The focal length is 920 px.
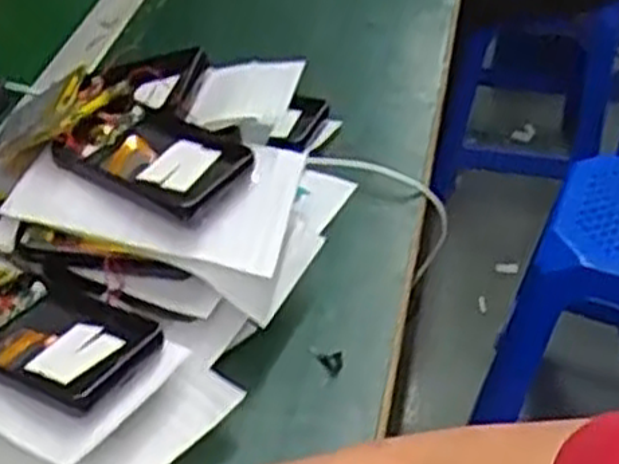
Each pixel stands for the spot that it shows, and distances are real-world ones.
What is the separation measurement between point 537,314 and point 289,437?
857 mm

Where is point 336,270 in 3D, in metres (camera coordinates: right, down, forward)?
(0.018, 0.026, 0.616)

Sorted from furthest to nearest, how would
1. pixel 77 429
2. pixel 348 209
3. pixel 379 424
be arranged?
pixel 348 209 > pixel 379 424 > pixel 77 429

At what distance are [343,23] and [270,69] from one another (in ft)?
0.83

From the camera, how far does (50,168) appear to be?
1.822 feet

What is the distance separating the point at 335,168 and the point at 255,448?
258mm

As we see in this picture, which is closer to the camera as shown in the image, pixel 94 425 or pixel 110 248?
pixel 94 425

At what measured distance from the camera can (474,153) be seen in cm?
188.6

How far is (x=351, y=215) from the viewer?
0.66 metres

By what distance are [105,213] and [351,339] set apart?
0.547ft

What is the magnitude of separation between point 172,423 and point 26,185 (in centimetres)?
17.6

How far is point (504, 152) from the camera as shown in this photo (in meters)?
1.88

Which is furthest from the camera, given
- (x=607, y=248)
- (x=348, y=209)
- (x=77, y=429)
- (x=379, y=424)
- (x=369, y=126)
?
(x=607, y=248)

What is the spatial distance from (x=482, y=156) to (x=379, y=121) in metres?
1.14

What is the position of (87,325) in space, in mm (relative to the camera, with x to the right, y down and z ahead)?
(-121, 51, 497)

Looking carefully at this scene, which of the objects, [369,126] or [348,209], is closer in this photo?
[348,209]

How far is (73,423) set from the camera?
1.469 feet

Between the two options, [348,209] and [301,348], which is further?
[348,209]

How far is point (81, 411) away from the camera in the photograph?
1.478 ft

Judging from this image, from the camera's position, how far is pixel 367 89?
81.0cm

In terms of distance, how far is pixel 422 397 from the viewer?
1.44 meters

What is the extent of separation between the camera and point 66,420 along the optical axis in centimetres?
44.8

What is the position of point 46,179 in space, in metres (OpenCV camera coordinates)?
(-0.157, -0.031, 0.551)
